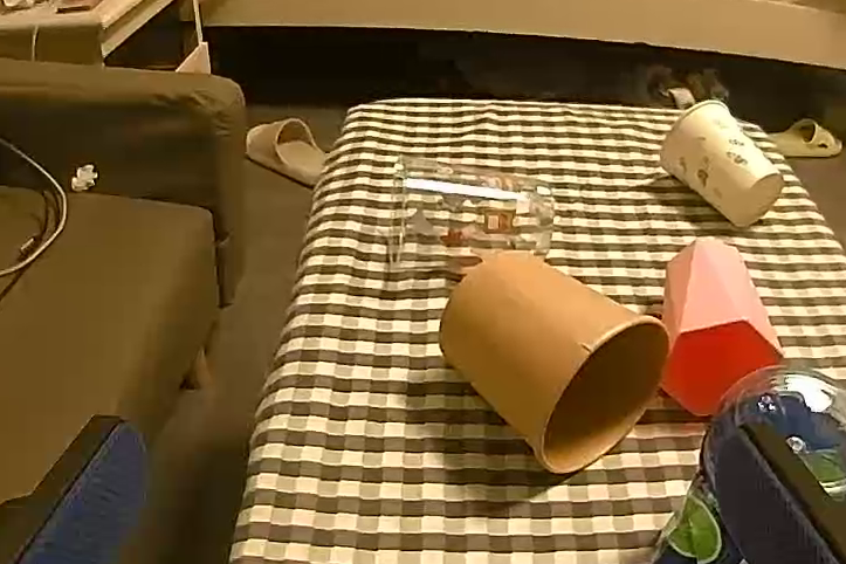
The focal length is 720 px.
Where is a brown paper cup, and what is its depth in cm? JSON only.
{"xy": [551, 359], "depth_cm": 30.5}
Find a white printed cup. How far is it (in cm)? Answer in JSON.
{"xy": [721, 163], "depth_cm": 49.8}
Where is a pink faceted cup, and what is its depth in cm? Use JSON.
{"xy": [715, 324], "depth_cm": 34.0}
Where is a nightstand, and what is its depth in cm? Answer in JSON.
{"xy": [32, 23], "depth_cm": 101.6}
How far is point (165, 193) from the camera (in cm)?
90.9
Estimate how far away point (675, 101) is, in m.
1.615
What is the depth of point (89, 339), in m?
0.686
